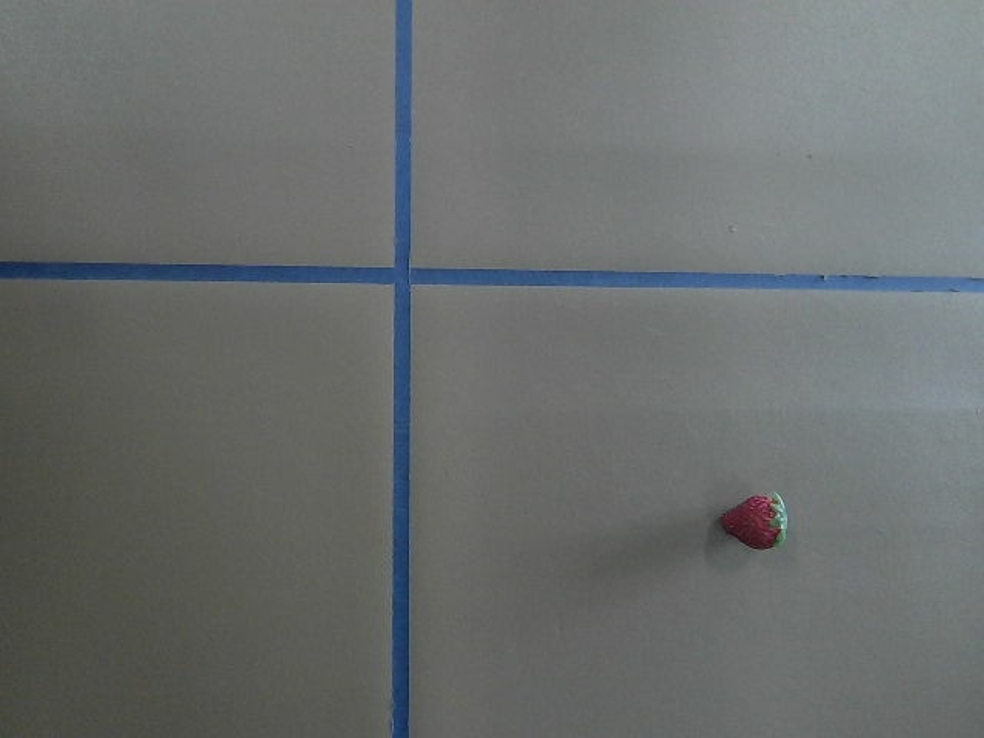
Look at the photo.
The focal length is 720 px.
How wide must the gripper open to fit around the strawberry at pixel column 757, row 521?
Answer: 3.6 cm
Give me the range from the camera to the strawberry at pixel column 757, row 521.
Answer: 41.4 cm
